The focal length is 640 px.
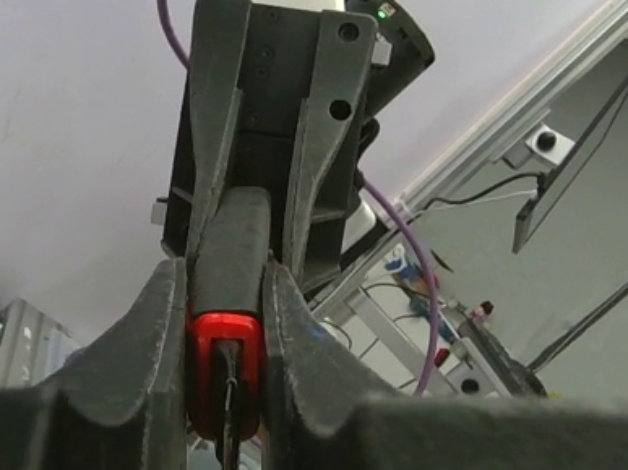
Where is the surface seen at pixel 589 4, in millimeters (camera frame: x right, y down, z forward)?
(350, -296, 841)

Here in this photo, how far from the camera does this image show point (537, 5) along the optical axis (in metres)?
0.820

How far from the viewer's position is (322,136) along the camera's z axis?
0.219 m

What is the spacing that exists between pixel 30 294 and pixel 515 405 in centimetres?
86.1

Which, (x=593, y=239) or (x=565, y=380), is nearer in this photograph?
(x=565, y=380)

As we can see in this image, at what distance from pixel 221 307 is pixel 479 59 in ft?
2.572

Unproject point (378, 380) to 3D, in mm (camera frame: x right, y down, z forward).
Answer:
(8, 18, 80)

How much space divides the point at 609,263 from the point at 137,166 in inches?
116.26

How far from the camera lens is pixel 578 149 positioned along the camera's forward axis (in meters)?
0.757

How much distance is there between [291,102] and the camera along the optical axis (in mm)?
250

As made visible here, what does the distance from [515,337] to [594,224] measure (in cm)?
69.9

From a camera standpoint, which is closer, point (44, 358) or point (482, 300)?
point (44, 358)

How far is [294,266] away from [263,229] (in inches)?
0.83

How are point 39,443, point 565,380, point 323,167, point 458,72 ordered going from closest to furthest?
point 39,443 < point 323,167 < point 458,72 < point 565,380

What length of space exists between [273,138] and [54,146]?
0.556 meters

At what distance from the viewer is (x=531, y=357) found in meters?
3.178

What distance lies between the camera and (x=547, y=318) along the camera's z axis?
3.234 metres

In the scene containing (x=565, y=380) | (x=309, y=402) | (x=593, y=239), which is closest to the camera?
(x=309, y=402)

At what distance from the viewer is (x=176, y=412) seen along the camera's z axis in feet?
0.275

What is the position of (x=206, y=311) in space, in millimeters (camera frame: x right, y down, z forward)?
(-20, 15, 120)

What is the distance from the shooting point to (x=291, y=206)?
198 mm

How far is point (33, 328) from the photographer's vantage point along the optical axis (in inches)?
31.10
